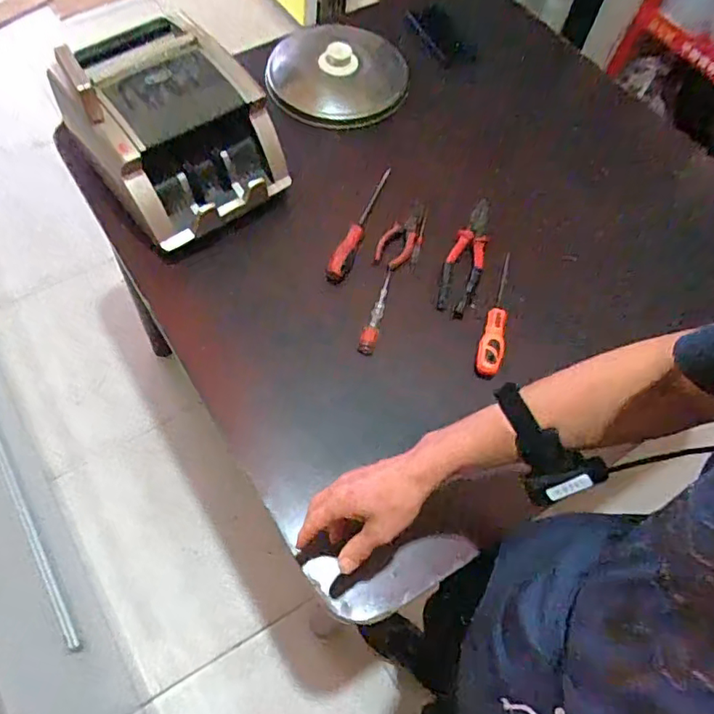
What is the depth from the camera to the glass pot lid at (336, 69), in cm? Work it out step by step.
Edges: (264, 76), (409, 76)
Physical span across the line of sight ≈ 26.9 cm
Span in the image = 409 − 264 = 145 px
Focal length ≈ 570 px
Distance from the camera = focal length × physical span ÷ span in the image = 570 × 26.9 ÷ 145 = 105.7 cm
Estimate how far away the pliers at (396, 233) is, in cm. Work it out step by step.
Edges: (415, 208), (397, 269)
Physical span across the line of sight ≈ 9.7 cm
Span in the image = √((415 − 397)² + (269 − 208)²) = 64 px
Distance from the camera = focal length × physical span ÷ span in the image = 570 × 9.7 ÷ 64 = 86.4 cm
